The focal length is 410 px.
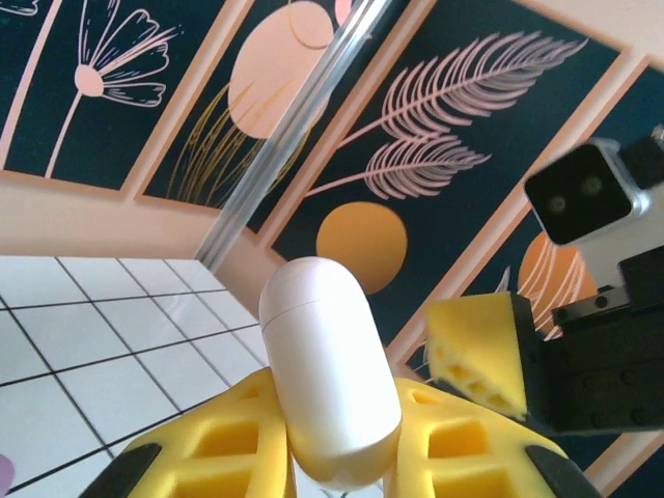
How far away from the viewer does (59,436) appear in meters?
0.368

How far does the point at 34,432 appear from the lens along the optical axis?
1.177 feet

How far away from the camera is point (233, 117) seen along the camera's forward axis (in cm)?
69.9

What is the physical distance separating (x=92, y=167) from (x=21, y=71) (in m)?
0.151

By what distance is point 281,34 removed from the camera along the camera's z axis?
66.2cm

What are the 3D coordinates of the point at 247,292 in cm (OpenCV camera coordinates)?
(-17.3, 8.5, 86.1)

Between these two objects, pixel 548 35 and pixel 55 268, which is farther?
pixel 548 35

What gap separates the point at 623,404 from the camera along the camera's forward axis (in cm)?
16.1

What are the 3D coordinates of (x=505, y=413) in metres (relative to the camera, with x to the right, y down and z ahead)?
(0.076, 0.070, 0.175)

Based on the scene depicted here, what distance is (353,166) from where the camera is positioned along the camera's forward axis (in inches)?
30.83

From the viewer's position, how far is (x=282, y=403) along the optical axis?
7.1 centimetres

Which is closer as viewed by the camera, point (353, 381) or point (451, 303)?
point (353, 381)

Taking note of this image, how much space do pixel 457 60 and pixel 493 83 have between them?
7.7cm

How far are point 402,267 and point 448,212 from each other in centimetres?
12.7

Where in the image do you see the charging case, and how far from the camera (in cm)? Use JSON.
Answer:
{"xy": [327, 363], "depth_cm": 6.8}

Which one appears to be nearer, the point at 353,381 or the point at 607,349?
the point at 353,381

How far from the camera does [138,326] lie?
0.560 m

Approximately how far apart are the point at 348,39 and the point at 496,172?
37.3 centimetres
